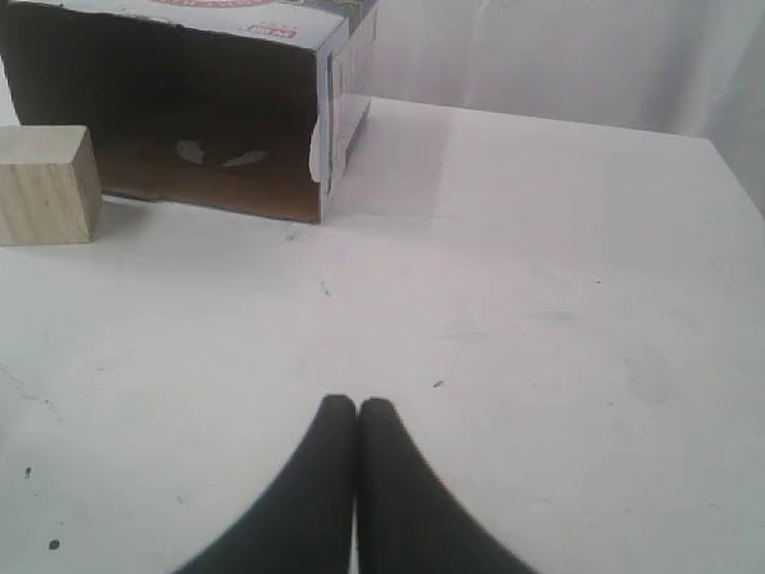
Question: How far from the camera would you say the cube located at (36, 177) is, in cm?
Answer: about 40.1 cm

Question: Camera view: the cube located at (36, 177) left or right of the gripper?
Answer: left

